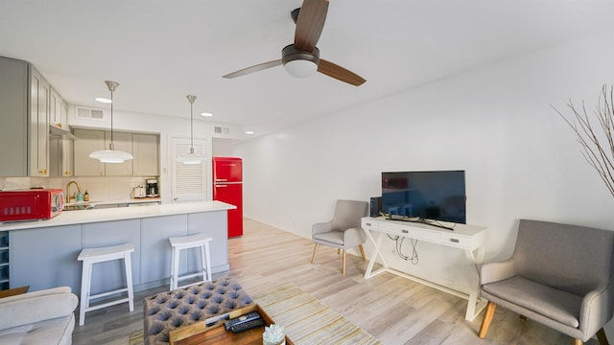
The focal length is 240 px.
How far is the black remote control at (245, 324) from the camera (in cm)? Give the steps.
Opposite edges: (230, 330), (264, 321)
Real span across the view ~ 22.5 cm
Span in pixels = sqrt((264 - 230)**2 + (330 - 321)**2) = 35 px
Depth = focal length * real span / span in pixels = 240 * 22.5 / 35 = 154.3 cm
